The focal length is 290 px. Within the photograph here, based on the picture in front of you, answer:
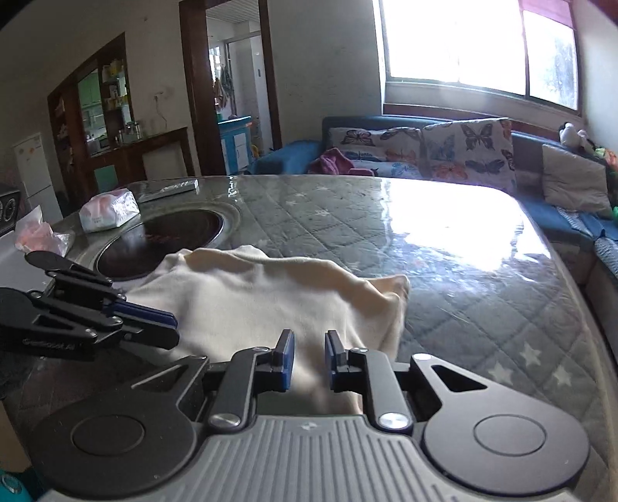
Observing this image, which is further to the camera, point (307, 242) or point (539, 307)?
point (307, 242)

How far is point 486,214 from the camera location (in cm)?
39.9

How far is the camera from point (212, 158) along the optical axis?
2465 millimetres

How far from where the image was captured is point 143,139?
185.6cm

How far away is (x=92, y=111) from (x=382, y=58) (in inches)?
170.43

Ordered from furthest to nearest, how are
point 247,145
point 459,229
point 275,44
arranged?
point 247,145
point 275,44
point 459,229

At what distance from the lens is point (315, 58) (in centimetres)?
162.5

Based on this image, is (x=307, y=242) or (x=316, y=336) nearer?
(x=316, y=336)

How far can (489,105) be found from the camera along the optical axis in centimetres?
181.4

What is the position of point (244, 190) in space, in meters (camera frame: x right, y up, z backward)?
(-0.134, 0.164, -0.581)

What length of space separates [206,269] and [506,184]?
5.862 feet

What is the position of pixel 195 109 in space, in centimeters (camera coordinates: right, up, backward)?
(-98.1, 137.5, -209.0)

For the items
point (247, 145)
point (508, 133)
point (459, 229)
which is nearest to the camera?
point (459, 229)

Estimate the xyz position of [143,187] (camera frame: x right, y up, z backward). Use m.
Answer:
(-0.499, 0.243, -0.746)

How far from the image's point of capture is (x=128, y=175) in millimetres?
1848

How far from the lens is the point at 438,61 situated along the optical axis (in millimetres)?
1872

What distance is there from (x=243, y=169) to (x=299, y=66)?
6.123 ft

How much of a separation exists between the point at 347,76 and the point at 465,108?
111.5 cm

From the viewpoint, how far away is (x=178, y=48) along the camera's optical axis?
5.817 ft

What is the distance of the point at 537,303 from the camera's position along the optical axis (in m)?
0.222

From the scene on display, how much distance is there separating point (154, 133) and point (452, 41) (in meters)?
2.937

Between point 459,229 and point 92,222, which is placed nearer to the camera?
point 459,229

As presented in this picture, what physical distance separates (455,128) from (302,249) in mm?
1635
